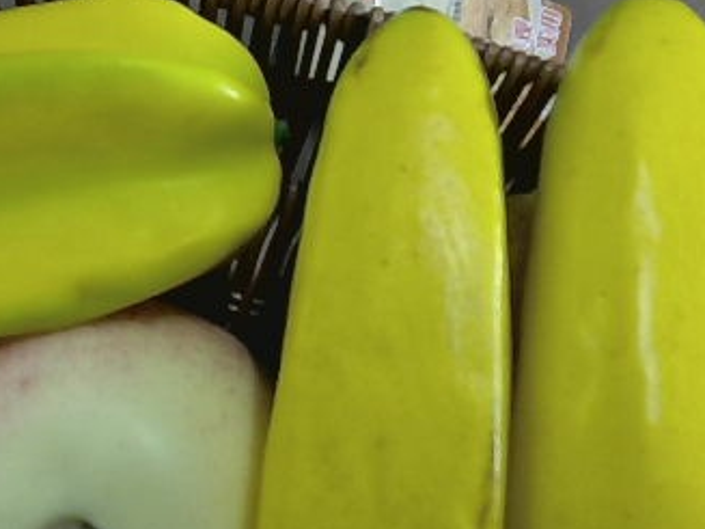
the surface at (261, 394) distance from viewpoint - 172 millimetres
the surface at (382, 463) depth (from camera) - 146 millimetres
the surface at (305, 85) distance to camera - 214 millimetres
distance camera to the surface at (630, 163) - 159 millimetres
distance camera to the surface at (570, 428) - 150 millimetres
the surface at (522, 128)/the surface at (609, 87) closer to camera - the surface at (609, 87)
d(the surface at (382, 463), the surface at (609, 87)) - 73 millimetres
